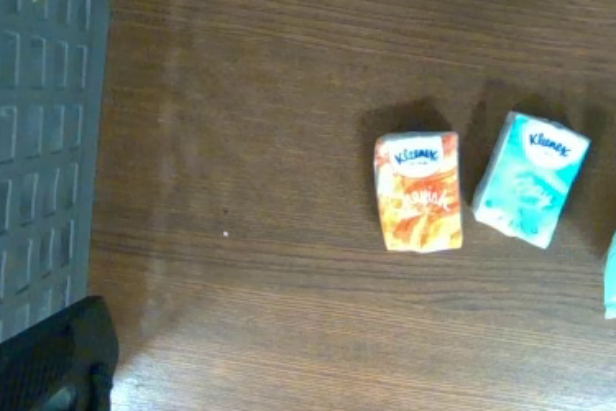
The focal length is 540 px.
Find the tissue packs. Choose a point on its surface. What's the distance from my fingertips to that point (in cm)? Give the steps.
Where the fingertips would meet: at (378, 323), depth ≈ 9.5 cm
Tissue packs: at (419, 193), depth ≈ 34.6 cm
Ahead = object depth - fingertip depth = 34.6 - 9.5 = 25.1 cm
Right of the fingertips ≈ 2.4 cm
Down from the fingertips ≈ 0.4 cm
Straight-line distance = √(ahead² + right² + down²) = √(25.1² + 2.4² + 0.4²) = 25.2 cm
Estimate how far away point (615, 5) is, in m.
0.360
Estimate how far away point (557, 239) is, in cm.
37.0
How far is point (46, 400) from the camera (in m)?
0.080
